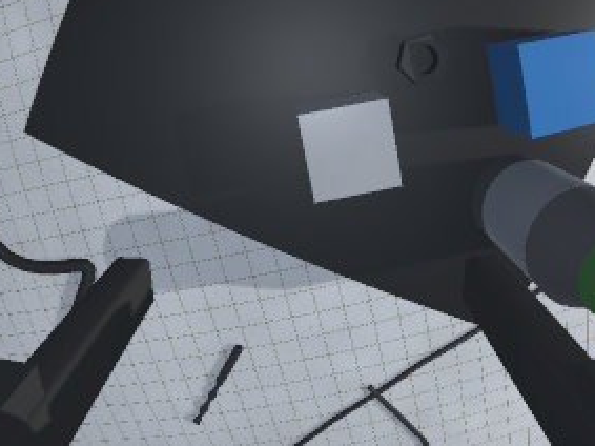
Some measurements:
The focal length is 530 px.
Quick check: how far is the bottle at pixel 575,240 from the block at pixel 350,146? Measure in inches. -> Just about 3.5 inches.
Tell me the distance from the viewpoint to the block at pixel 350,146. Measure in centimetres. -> Roughly 19.7 centimetres from the viewpoint.
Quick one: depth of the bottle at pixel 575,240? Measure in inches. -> 6.1 inches, roughly.
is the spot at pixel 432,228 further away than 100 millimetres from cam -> yes
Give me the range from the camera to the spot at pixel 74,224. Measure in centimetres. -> Somewhere near 24.5 centimetres.
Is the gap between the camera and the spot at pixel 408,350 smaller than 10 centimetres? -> no
